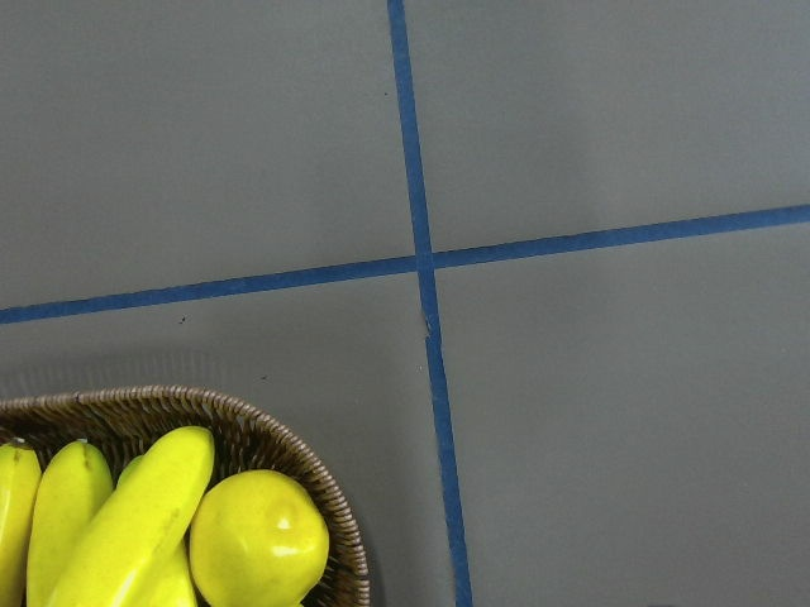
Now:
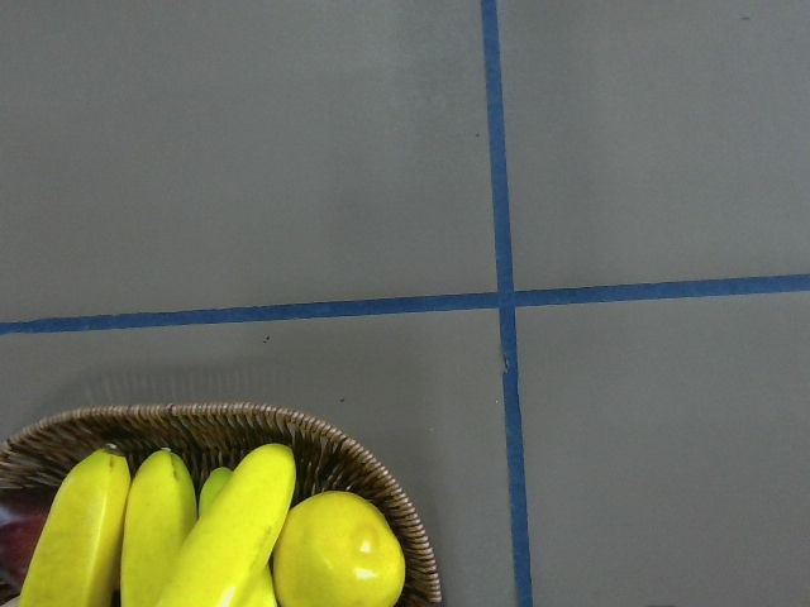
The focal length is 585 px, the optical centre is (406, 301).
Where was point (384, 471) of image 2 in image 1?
[301, 445]
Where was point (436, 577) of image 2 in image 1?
[360, 549]
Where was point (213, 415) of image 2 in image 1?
[123, 401]
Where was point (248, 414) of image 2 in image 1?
[159, 397]
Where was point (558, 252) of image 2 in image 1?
[475, 210]
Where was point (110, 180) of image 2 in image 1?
[11, 165]
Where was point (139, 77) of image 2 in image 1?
[34, 56]
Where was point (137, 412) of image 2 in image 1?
[43, 404]
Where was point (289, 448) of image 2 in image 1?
[207, 429]
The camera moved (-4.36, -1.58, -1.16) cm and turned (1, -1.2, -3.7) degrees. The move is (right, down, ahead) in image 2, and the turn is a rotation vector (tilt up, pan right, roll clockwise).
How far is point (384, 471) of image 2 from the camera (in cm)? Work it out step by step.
Same point in image 1: (301, 445)
Lens distortion: small
Corrected for the turn = (301, 445) rotated by (-1, 1.2, 3.7) degrees = (304, 449)
Shift in x = 304 − 384 = -80 px
Pixels from centre = 304 − 406 = -102 px
Depth = (focal length × move right − pixels from centre × move ahead) / shift = (585 × (-4.36) − (-102) × (-1.16)) / (-80) = (-2550.6 − 118.32) / (-80) = -2668.92 / (-80) = 33.4 cm
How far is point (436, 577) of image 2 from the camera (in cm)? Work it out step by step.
Same point in image 1: (360, 549)
Lens distortion: small
Corrected for the turn = (360, 549) rotated by (-1, 1.2, 3.7) degrees = (356, 558)
Shift in x = 356 − 436 = -80 px
Pixels from centre = 356 − 406 = -50 px
Depth = (focal length × move right − pixels from centre × move ahead) / shift = (585 × (-4.36) − (-50) × (-1.16)) / (-80) = (-2550.6 − 58) / (-80) = -2608.6 / (-80) = 32.6 cm
